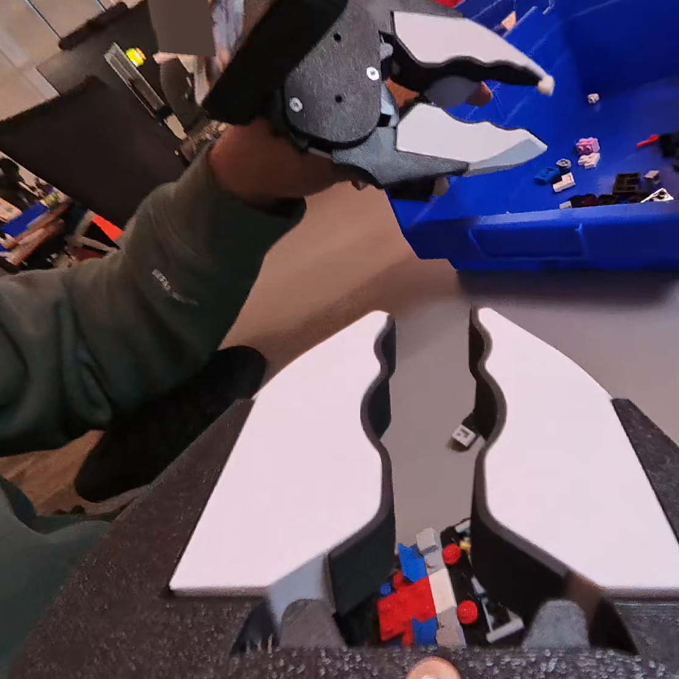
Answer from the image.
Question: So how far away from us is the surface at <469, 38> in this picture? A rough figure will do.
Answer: 10 inches

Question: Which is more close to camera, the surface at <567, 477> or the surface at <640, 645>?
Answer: the surface at <640, 645>

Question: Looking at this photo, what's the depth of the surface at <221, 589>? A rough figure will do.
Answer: 3 inches

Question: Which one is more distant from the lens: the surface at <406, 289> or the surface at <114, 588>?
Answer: the surface at <406, 289>

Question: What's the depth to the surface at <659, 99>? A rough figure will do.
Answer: 15 inches

